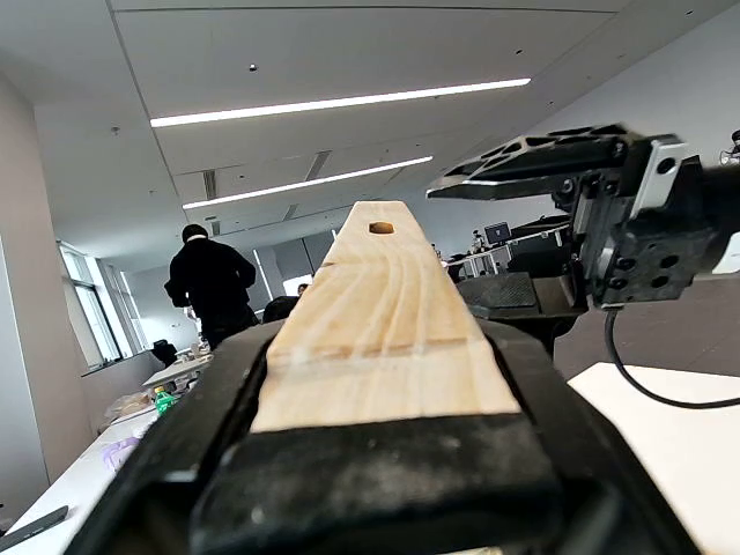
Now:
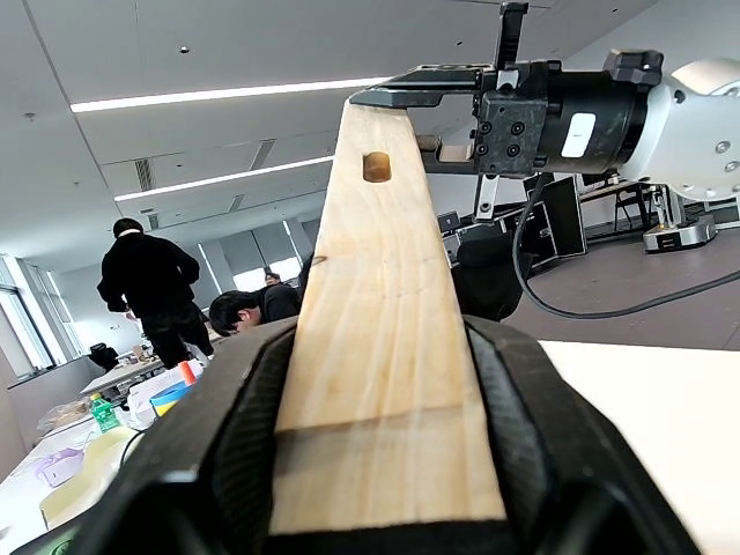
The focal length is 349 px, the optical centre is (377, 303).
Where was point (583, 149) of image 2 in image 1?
moved
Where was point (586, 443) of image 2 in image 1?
on the gripper
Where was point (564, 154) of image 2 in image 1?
moved
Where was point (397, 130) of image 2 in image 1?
moved
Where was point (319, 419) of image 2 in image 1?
moved
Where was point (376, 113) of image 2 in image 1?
moved
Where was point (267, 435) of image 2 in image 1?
on the gripper
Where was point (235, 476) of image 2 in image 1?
on the gripper
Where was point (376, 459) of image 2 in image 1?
moved
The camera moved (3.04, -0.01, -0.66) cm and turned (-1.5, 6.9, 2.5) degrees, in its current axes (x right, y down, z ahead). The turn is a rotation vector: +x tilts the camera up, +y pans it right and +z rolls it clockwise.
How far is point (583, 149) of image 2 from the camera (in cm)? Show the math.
In image 1: it moved, so can't triangulate
Estimated depth ≈ 17.6 cm
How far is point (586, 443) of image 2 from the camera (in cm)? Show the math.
In image 1: it moves with the camera, so can't triangulate
Estimated depth ≈ 5.0 cm
